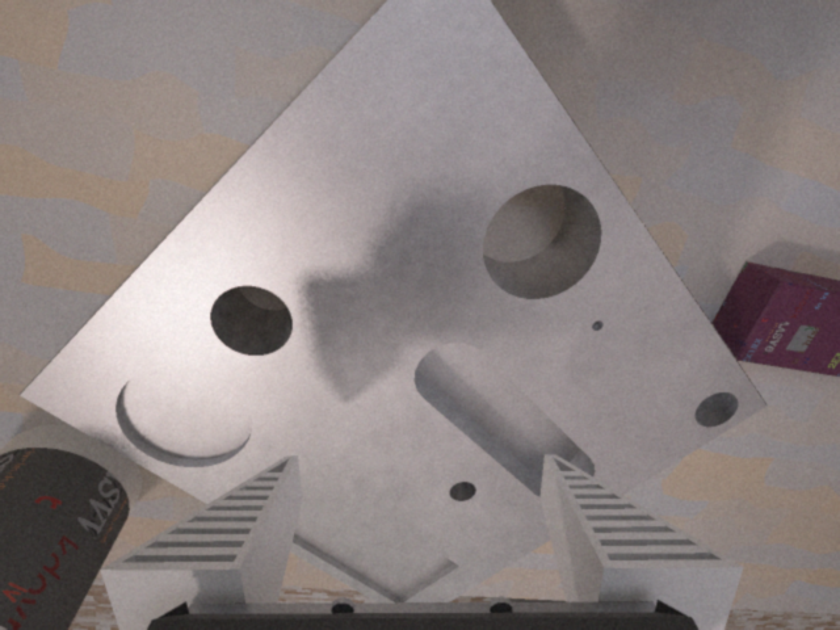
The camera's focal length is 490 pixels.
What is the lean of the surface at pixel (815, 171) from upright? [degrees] 90 degrees.
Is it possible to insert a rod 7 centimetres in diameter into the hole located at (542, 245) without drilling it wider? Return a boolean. False
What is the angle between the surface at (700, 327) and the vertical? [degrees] 90 degrees.
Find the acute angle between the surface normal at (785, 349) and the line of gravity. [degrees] 0 degrees.
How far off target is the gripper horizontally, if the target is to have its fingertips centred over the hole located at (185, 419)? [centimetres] 9 centimetres.
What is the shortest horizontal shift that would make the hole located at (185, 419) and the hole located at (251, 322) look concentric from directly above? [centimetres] 5 centimetres.
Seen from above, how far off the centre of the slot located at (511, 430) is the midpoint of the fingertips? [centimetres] 4 centimetres.
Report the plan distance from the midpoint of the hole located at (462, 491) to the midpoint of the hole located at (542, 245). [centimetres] 12 centimetres.
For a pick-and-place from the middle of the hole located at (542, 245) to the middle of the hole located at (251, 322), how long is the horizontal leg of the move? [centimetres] 10 centimetres.
